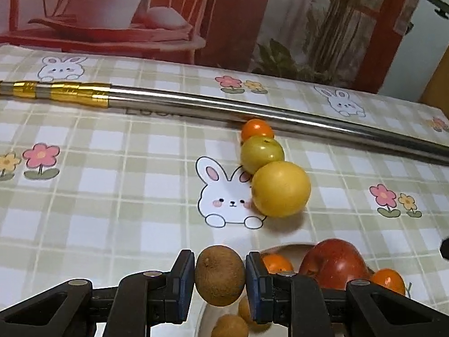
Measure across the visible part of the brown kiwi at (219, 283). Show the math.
Actual size ≈ 2.6 cm
Opposite edges: (219, 245), (219, 306)
Size in pixels = 306 − 245 = 61 px
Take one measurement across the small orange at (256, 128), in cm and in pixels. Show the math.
Actual size ≈ 3.6 cm
Opposite edges: (241, 131), (270, 127)
Size in pixels = √((270 − 241)² + (131 − 127)²) = 29 px
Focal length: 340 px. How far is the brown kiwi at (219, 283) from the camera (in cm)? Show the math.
Distance from the camera = focal length × actual size / size in pixels = 340 × 2.6 / 61 = 14.5 cm
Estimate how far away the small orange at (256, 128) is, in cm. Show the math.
Distance from the camera = focal length × actual size / size in pixels = 340 × 3.6 / 29 = 42.2 cm
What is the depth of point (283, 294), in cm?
10.1
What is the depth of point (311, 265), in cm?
25.8
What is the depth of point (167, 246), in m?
0.292
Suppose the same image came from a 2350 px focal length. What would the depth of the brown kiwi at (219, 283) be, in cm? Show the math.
Distance from the camera = focal length × actual size / size in pixels = 2350 × 2.6 / 61 = 100.2 cm
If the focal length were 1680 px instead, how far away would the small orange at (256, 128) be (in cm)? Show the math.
Distance from the camera = focal length × actual size / size in pixels = 1680 × 3.6 / 29 = 208.6 cm
